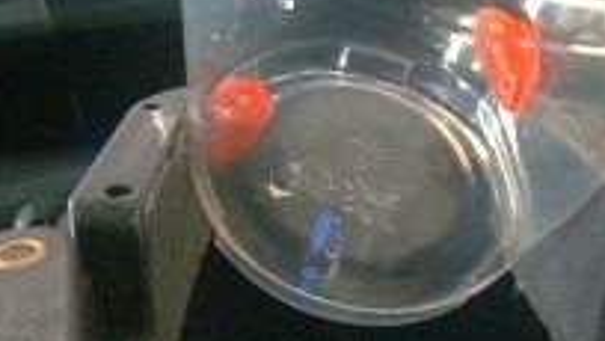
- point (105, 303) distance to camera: 8 centimeters.
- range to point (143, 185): 8 centimeters.
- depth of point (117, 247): 8 centimeters.
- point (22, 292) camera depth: 7 centimeters.
